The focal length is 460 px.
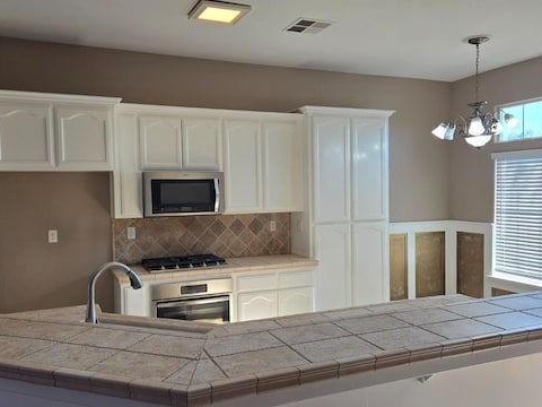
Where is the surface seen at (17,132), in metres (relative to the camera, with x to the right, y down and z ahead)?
(-1.95, -0.54, 3.51)

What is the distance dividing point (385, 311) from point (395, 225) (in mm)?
3628

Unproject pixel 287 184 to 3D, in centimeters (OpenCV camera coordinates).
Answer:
(16, -18, 455)

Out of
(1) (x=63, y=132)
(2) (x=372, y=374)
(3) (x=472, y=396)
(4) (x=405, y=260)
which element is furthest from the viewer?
(4) (x=405, y=260)

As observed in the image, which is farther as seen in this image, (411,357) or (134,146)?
(134,146)

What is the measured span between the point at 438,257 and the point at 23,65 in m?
4.97

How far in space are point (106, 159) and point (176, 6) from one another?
136 cm

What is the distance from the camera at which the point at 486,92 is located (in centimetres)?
524

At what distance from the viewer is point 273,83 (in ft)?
15.9

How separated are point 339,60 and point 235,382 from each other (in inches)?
162

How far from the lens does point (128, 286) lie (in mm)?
3697

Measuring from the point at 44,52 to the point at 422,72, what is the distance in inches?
156

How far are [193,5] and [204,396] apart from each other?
2.82 meters

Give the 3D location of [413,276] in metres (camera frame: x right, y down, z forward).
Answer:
(1.73, 0.88, 5.57)

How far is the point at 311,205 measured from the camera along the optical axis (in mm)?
4529

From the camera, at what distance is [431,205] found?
574 cm

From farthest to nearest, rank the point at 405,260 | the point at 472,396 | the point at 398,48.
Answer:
the point at 405,260
the point at 398,48
the point at 472,396

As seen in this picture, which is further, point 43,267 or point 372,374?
point 43,267

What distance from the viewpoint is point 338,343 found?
1471 millimetres

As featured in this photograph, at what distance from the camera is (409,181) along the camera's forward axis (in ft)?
18.4

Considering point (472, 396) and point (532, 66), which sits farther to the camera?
point (532, 66)

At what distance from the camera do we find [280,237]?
487 centimetres

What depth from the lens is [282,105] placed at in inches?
193
